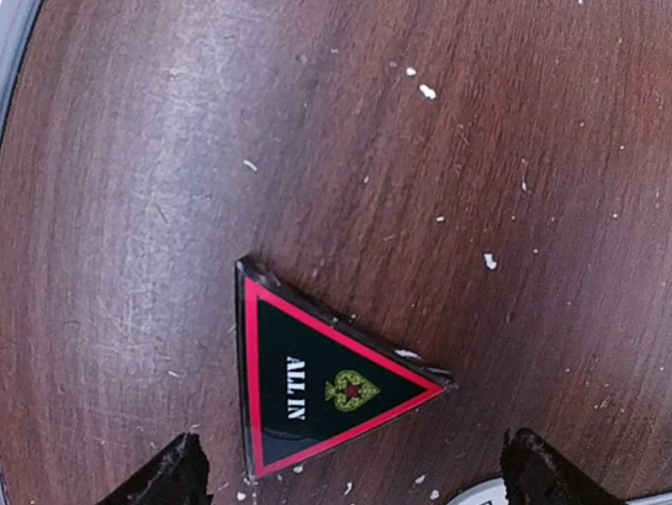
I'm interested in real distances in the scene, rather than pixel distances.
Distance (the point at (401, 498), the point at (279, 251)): 9.3 centimeters
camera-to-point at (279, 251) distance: 11.1 centimeters
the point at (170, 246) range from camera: 10.9 centimeters
